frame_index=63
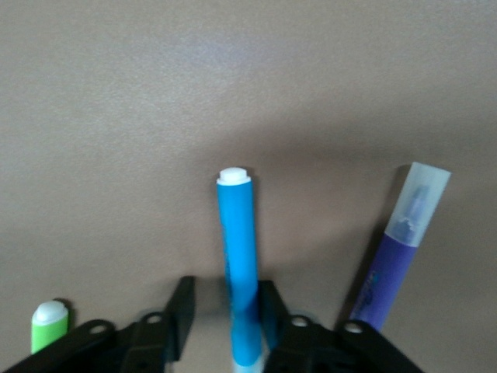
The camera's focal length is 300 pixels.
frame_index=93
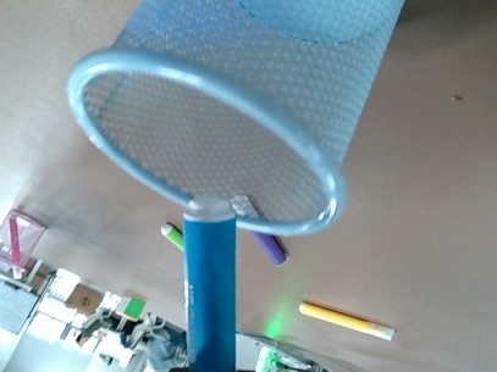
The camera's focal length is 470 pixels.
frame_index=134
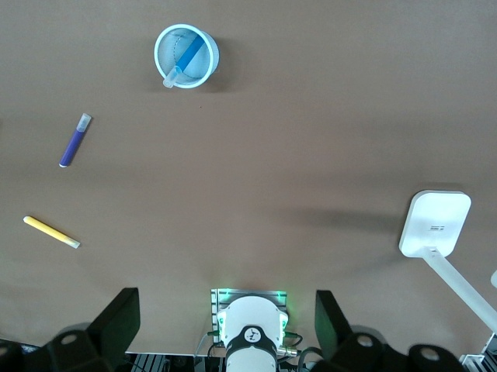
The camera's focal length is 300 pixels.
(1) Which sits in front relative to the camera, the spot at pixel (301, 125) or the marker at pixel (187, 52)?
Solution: It's the marker at pixel (187, 52).
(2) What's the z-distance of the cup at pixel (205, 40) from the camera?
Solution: It's about 44.1 cm away.
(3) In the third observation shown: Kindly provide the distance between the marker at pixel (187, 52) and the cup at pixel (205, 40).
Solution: It's about 5.5 cm.
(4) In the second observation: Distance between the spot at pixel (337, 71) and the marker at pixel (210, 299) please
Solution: Estimated: 7.1 cm.
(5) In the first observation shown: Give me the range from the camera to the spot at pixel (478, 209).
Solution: The depth is 13.8 cm.
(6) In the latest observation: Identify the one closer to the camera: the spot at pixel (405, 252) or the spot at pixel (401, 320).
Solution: The spot at pixel (405, 252) is closer to the camera.
